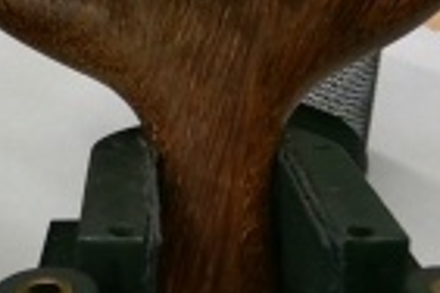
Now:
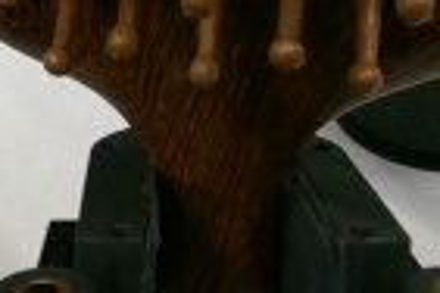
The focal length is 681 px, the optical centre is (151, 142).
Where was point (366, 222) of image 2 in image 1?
on the gripper
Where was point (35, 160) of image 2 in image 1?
out of view
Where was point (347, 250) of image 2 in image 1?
on the gripper
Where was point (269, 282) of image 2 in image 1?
on the gripper
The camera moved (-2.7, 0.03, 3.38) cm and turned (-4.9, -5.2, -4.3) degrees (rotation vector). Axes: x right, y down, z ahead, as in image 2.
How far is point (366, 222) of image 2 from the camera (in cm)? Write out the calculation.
In image 1: it moves with the camera, so can't triangulate
Depth by eye ≈ 7.5 cm
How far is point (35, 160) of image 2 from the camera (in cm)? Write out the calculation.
In image 1: out of view, so can't triangulate
Depth by eye ≈ 28.2 cm
